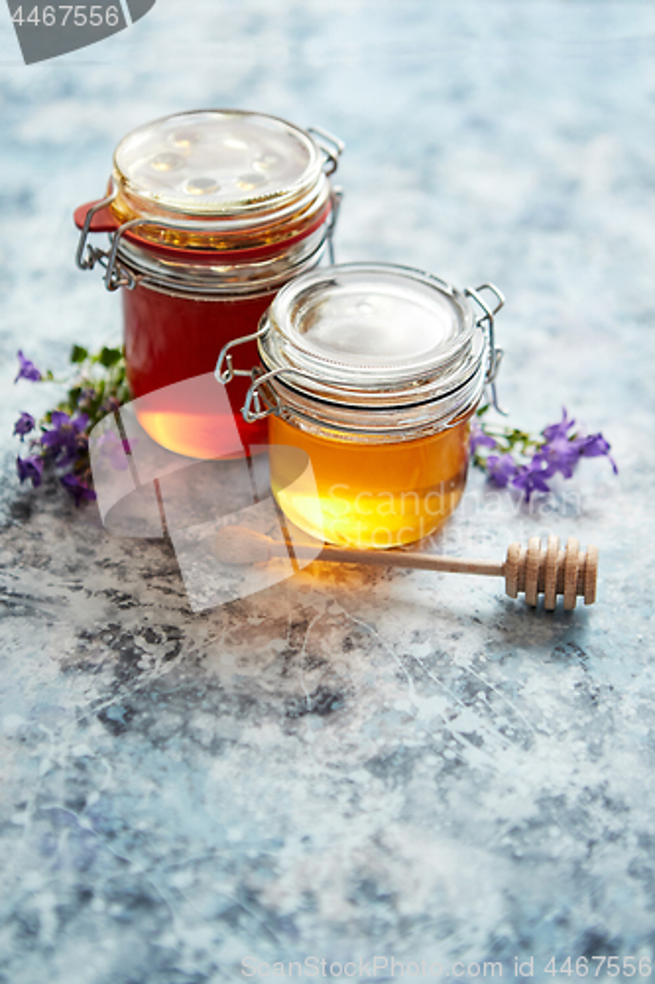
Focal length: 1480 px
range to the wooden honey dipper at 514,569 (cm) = 59.1
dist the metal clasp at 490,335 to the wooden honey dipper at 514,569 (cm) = 10.1
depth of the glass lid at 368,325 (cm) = 60.3
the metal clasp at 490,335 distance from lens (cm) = 62.0
